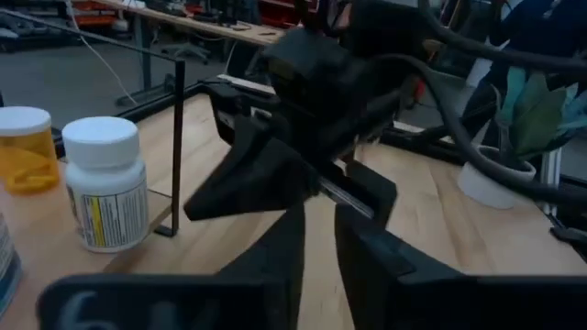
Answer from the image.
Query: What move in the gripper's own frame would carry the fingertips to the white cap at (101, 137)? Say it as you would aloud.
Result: Left by thirteen centimetres, up by one centimetre, forward by nine centimetres
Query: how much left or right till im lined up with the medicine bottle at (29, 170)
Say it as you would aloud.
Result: Left by twenty-four centimetres
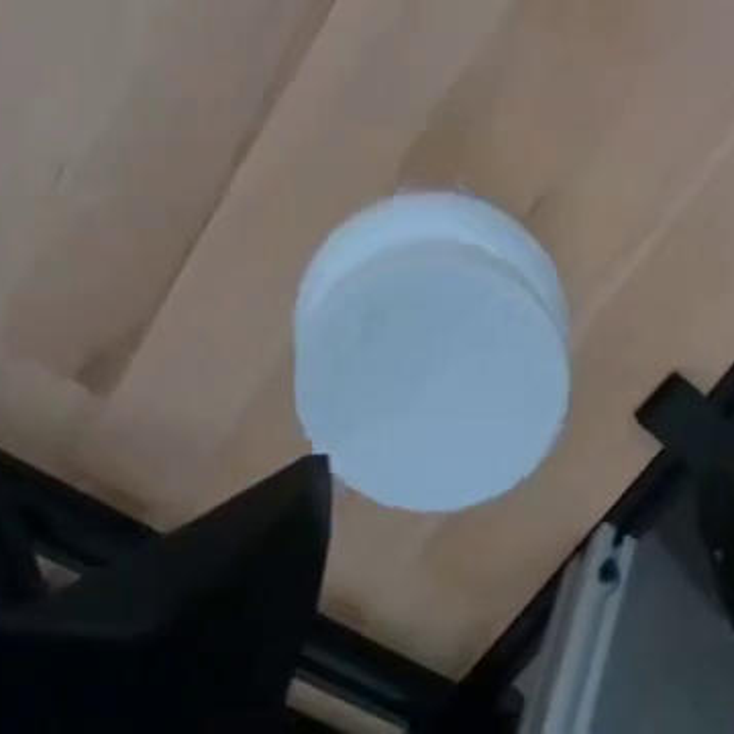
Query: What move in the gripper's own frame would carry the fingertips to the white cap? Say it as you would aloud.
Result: Left by two centimetres, up by two centimetres, forward by three centimetres
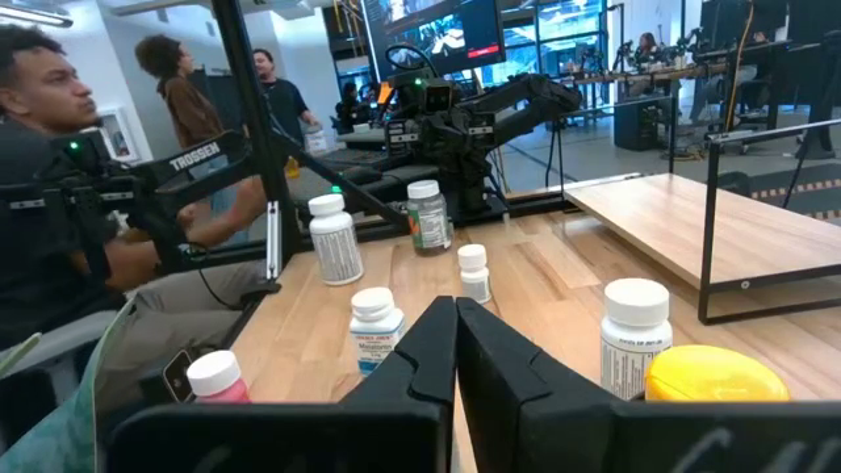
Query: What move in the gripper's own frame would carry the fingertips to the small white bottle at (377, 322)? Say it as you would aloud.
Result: Left by five centimetres, down by fifteen centimetres, forward by twenty-four centimetres
